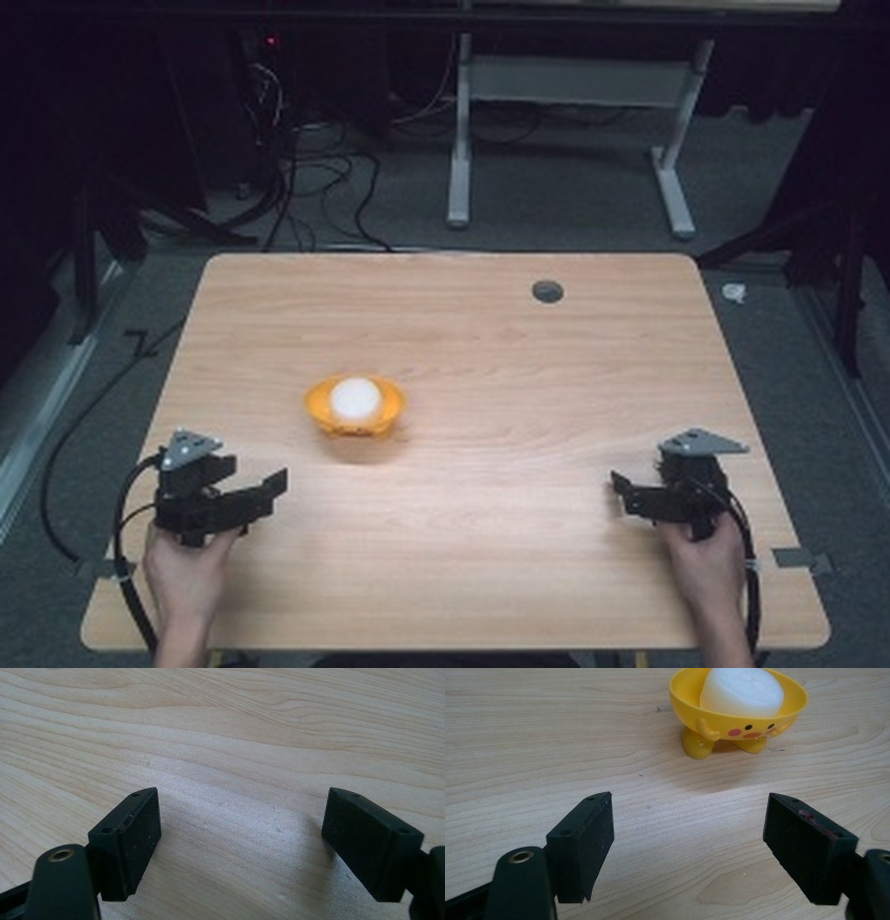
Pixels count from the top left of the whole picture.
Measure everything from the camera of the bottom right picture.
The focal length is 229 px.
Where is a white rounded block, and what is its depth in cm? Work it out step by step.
Position in the image: (743, 692)
Edge pixels: (701, 693), (783, 693)
Apparent size = 783 − 701 = 82 px
Physical size ≈ 6.5 cm
Distance from the camera = focal length × physical size ÷ apparent size = 229 × 6.5 ÷ 82 = 18.2 cm
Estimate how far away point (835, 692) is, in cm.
32.9
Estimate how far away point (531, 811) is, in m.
0.16
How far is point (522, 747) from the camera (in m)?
0.19
